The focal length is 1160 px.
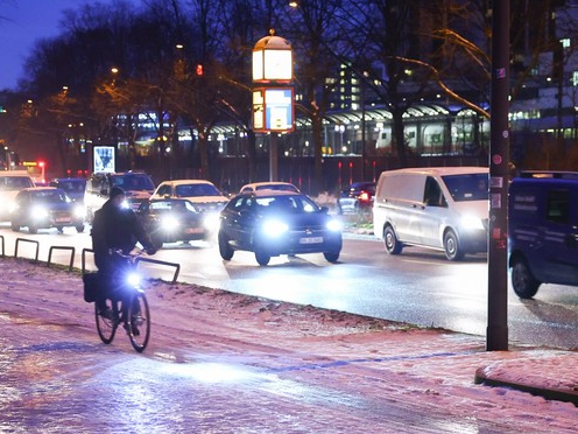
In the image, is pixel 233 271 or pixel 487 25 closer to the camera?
pixel 233 271

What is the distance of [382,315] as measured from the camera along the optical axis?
1599 centimetres

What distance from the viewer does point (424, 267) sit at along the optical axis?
23509mm

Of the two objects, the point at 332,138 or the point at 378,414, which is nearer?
the point at 378,414

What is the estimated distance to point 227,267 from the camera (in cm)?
2465

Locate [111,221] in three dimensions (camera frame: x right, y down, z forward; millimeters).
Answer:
(-1956, 45, 12813)

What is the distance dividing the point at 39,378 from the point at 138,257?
6.94 ft

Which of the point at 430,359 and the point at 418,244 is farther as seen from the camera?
the point at 418,244

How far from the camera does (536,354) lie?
11628 millimetres

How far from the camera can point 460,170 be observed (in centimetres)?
2571

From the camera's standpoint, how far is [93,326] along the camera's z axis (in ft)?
49.1

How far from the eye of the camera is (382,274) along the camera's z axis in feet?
72.5

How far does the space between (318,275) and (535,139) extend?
34509mm

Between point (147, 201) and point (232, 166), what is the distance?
41.6 metres

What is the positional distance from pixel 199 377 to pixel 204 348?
198 centimetres

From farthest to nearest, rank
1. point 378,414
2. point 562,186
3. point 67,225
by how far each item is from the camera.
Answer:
point 67,225 → point 562,186 → point 378,414

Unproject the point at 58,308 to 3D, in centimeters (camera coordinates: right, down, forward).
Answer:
(-333, 132, 1682)

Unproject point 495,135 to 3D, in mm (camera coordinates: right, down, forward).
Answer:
(2097, -821, 11755)

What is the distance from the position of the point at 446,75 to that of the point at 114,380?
40.0 meters

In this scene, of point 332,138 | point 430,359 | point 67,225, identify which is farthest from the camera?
point 332,138

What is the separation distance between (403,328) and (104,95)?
66.7 metres

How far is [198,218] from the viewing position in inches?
1246

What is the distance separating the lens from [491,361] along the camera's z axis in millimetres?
11197
